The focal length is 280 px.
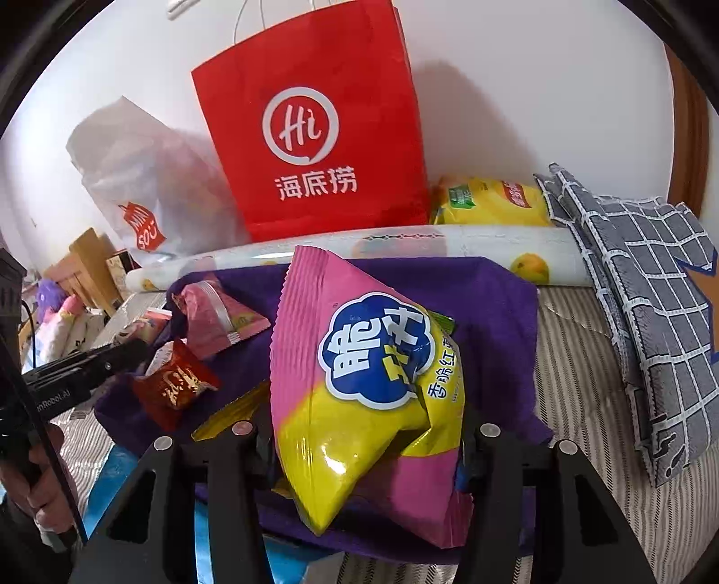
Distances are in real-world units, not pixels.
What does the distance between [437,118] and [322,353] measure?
0.347m

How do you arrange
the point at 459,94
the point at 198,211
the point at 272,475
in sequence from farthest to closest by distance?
1. the point at 198,211
2. the point at 459,94
3. the point at 272,475

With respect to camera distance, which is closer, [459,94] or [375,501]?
[375,501]

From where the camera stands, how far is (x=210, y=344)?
20.8cm

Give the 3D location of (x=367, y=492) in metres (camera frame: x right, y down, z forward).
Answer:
(0.001, 0.058, 0.071)

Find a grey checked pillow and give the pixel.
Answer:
(643, 288)

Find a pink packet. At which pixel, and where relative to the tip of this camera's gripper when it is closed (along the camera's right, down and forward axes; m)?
[220, 314], offset (-0.125, -0.029, 0.085)

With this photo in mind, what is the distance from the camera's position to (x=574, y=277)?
0.200 metres

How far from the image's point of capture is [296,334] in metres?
0.089

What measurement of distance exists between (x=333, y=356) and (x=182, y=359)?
6.72 inches

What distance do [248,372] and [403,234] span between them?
0.577 ft

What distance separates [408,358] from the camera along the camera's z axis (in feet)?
0.273

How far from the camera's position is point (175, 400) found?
168 mm

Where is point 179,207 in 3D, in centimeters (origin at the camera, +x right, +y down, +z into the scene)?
(-24.1, -12.7, 28.3)

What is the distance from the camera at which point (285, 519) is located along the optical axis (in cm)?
9.5

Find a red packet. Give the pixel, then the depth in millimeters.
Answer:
(174,387), 170 millimeters

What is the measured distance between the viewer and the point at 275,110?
0.210 metres

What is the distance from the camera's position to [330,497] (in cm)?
6.1

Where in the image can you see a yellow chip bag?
(489,202)

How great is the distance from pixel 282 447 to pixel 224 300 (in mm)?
186

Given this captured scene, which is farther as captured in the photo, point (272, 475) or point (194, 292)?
point (194, 292)
